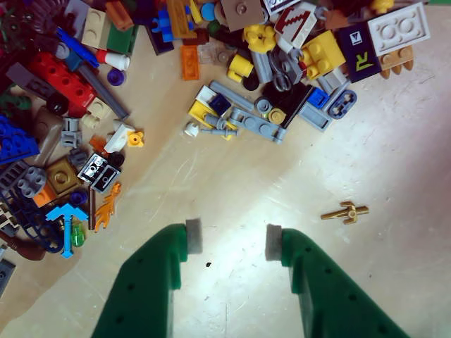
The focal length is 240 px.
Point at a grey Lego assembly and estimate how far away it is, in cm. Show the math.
Pixel: (244, 120)
Edges: (231, 114), (283, 136)
Size in pixels = √((283 - 231)² + (136 - 114)²) = 56 px
True size ≈ 3.0 cm
Distance = focal length × true size / size in pixels = 240 × 3.0 / 56 = 12.9 cm
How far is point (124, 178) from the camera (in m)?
0.145
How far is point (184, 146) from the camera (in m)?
0.139
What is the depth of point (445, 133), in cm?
12.0
